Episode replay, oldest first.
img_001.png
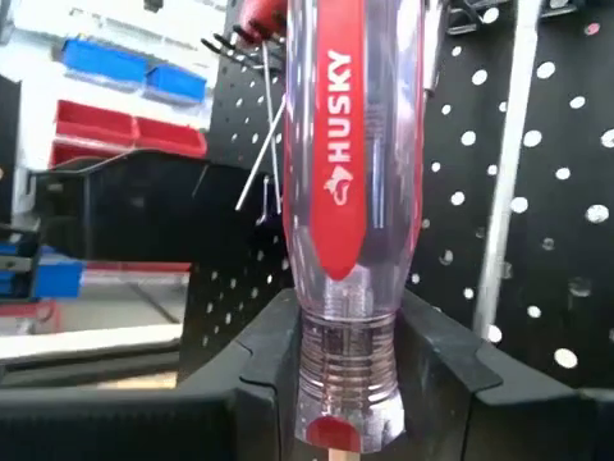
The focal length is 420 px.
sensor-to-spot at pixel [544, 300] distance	15 cm.
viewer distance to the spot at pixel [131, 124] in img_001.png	325 cm.
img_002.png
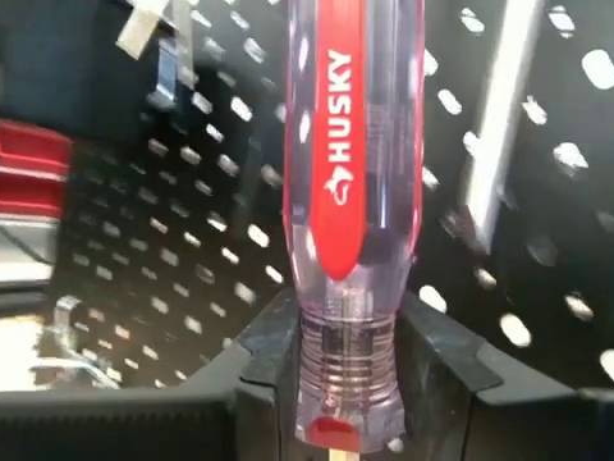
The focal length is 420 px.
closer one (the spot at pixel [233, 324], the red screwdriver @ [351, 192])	The red screwdriver @ [351, 192].
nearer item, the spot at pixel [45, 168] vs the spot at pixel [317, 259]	The spot at pixel [317, 259].
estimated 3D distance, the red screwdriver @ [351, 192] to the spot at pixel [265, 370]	4 cm.
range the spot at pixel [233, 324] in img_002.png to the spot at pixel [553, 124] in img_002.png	14 cm.
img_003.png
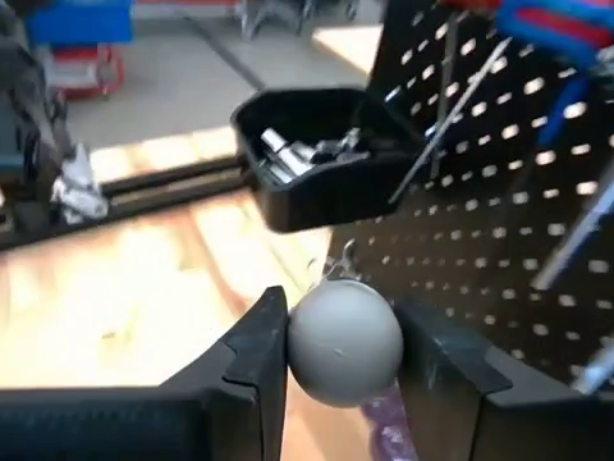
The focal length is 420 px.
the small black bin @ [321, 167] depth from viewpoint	23 cm.
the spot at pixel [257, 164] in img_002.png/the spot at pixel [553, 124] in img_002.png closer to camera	The spot at pixel [553, 124] in img_002.png.
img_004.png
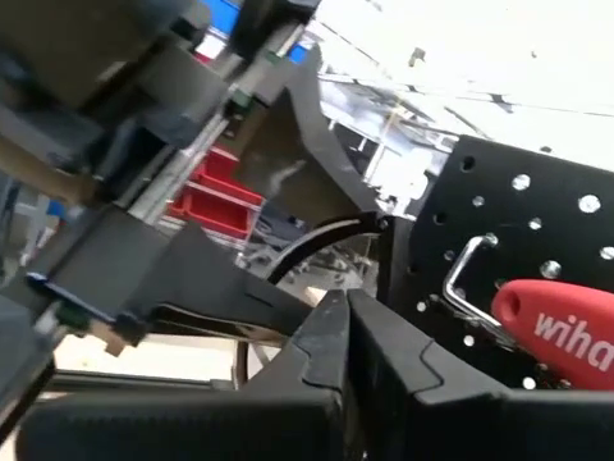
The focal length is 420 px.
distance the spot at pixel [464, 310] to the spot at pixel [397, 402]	11 cm.
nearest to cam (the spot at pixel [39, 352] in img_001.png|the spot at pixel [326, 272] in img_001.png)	The spot at pixel [326, 272] in img_001.png.
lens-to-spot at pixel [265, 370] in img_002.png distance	6 cm.
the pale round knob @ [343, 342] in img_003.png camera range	8 cm.
